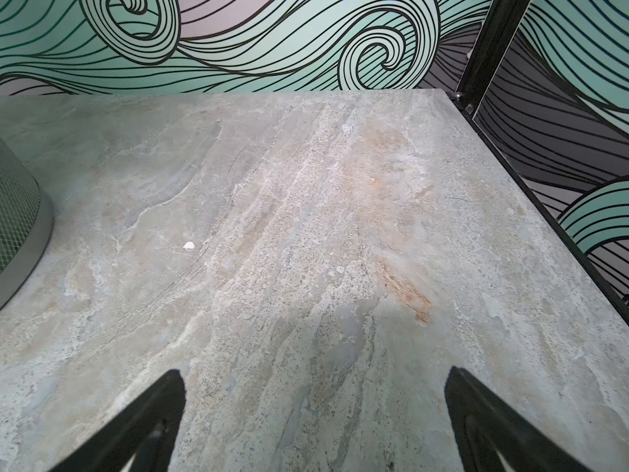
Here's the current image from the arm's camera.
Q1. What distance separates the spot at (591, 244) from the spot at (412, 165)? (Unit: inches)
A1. 7.8 inches

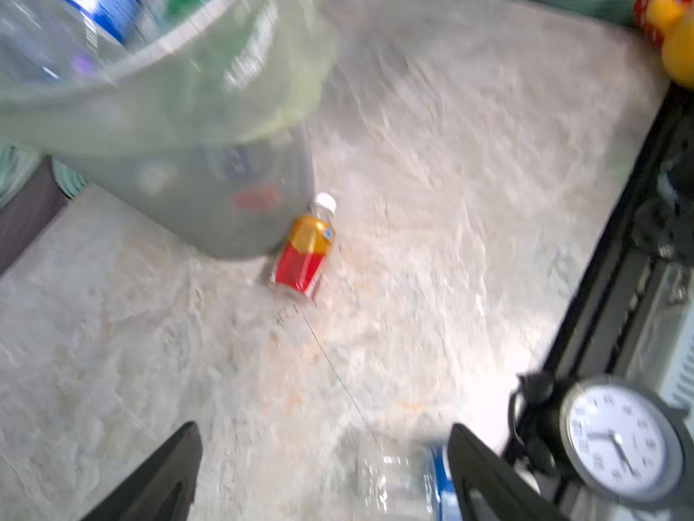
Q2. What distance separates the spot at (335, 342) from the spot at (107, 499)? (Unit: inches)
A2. 12.3 inches

